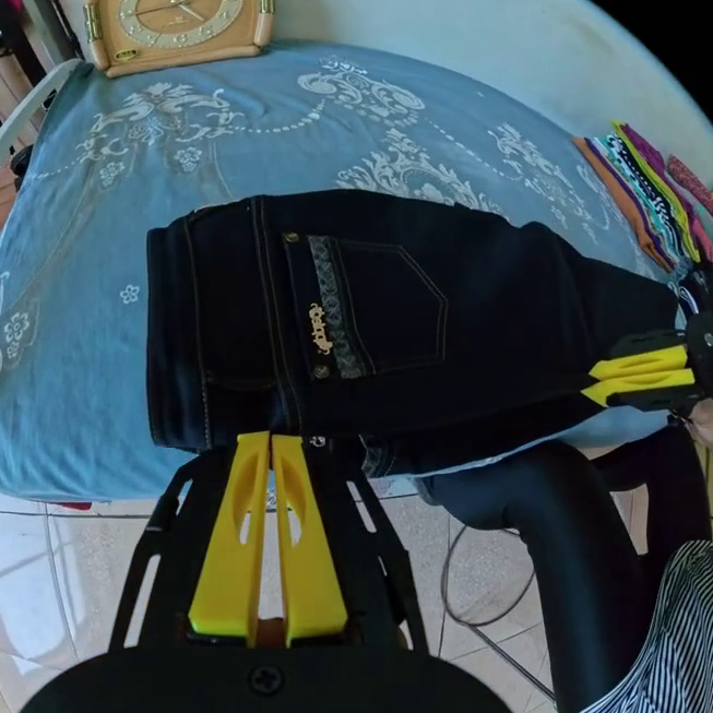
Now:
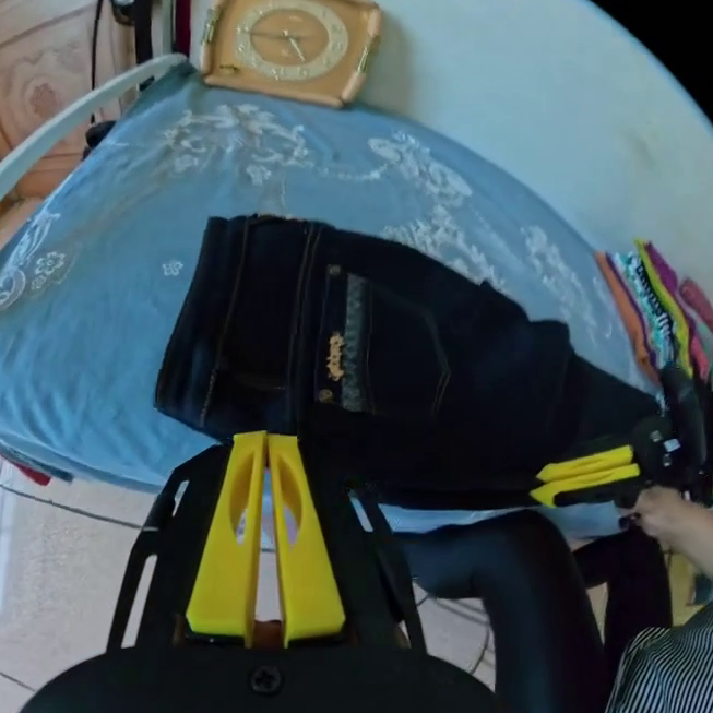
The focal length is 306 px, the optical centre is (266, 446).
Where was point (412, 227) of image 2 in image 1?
[368, 163]
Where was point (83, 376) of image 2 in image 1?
[84, 428]
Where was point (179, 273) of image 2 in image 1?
[138, 298]
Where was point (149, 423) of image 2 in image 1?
[156, 456]
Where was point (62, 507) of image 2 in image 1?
[112, 517]
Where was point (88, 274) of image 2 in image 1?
[55, 327]
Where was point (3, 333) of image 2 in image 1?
[1, 409]
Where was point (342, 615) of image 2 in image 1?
on the gripper
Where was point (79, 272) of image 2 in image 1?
[46, 327]
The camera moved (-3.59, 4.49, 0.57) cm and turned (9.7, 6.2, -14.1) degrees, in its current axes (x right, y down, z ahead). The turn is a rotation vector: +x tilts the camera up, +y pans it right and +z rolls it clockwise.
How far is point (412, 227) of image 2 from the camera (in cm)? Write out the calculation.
Match in image 1: (368, 163)
Lens distortion: too large to triangulate
Estimated depth ≈ 36.3 cm
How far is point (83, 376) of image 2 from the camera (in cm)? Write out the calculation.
Match in image 1: (84, 428)
Lens distortion: too large to triangulate
Estimated depth ≈ 25.2 cm
